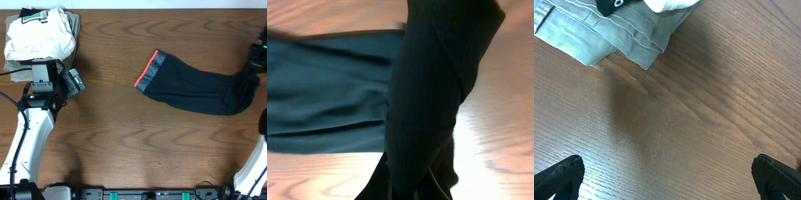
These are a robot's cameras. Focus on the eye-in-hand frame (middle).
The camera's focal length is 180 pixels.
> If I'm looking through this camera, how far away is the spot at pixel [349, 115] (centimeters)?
Somewhere near 25.7 cm.
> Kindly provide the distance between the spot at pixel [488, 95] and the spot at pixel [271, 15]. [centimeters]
26.8 cm
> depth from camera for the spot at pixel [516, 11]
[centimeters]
Around 17.0 cm.
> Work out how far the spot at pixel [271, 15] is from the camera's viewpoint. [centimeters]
I'd estimate 20.7 cm.
